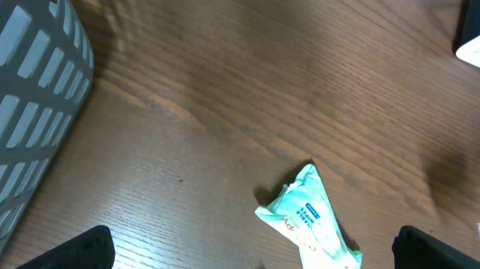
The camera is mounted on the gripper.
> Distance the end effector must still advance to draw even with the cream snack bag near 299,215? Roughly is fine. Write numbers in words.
one hundred forty-six millimetres
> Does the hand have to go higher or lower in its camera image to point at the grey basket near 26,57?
up
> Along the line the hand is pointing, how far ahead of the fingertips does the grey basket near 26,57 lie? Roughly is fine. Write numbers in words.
sixty-six millimetres
